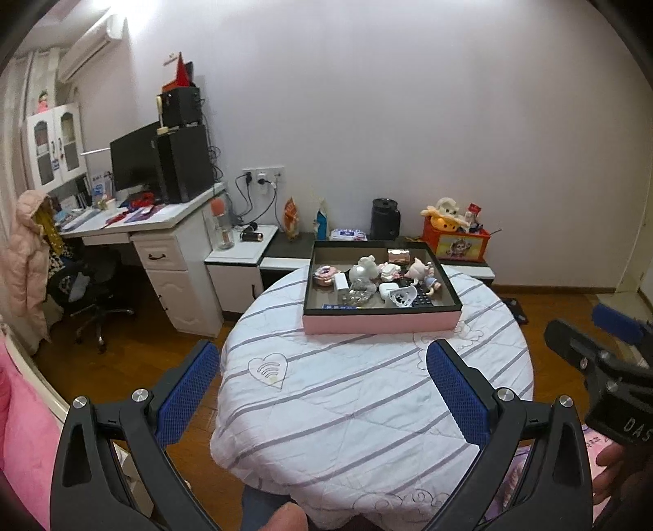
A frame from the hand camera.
In camera coordinates, the white desk near (135,227) has a depth of 93 centimetres.
Of the striped white cloth near (359,392) and the white case near (402,296), the more remote from the camera is the white case.
In this photo, of the doll near (423,272) and the surface at (171,405), the more distant one is the doll near (423,272).
Checking the surface at (217,181) against the pink case near (398,256), the one with less depth is the pink case near (398,256).
Seen from the camera, the pink-sided box near (382,322) lies at a depth of 41 centimetres.
